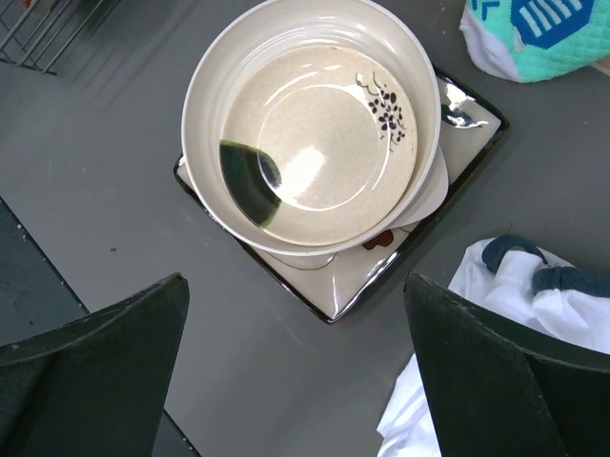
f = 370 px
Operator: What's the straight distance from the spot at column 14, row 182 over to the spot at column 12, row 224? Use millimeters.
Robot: 50mm
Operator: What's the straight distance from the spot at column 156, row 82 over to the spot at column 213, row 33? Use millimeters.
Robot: 78mm
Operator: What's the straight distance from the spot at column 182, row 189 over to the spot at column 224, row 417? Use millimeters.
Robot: 218mm
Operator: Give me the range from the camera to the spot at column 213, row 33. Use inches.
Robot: 14.6in
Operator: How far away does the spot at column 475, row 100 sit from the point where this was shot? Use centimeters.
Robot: 28.1cm
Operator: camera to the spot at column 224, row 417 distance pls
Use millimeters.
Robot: 337mm
